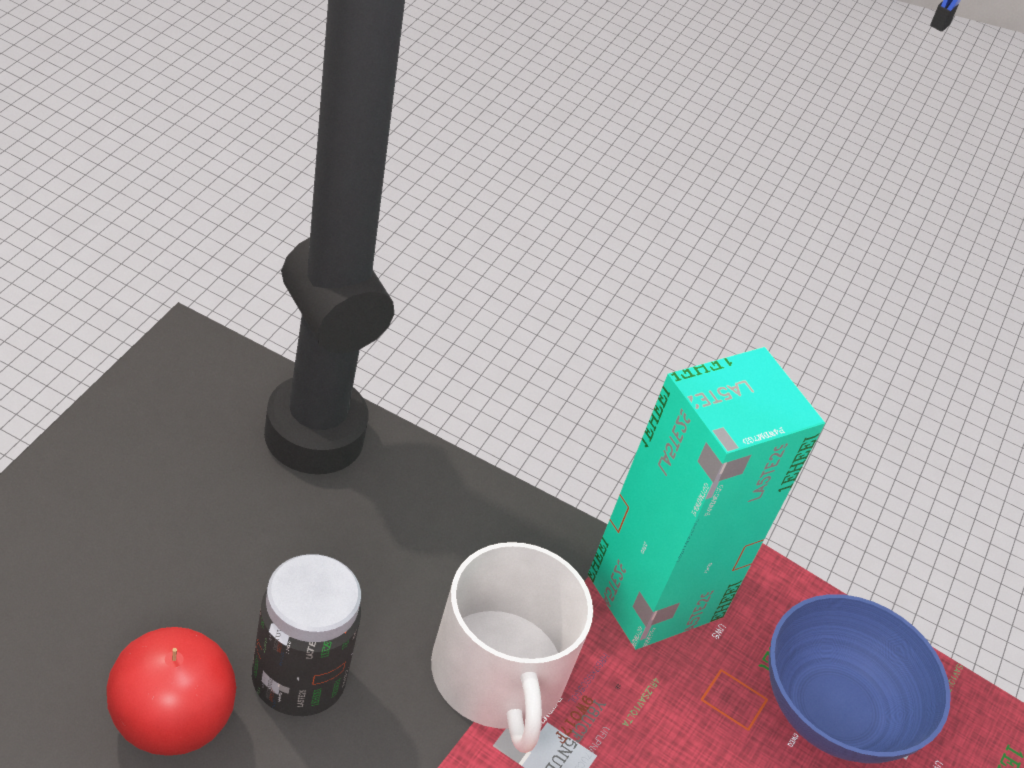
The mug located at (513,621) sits 1040 mm from the camera.
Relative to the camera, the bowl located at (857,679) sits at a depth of 1063 mm.
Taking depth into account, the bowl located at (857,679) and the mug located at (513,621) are 242 mm apart.
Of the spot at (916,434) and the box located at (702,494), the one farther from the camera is the spot at (916,434).
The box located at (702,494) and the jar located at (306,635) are 250 mm apart.
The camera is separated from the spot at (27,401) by 1990 mm.
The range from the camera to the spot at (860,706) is 1049 mm.
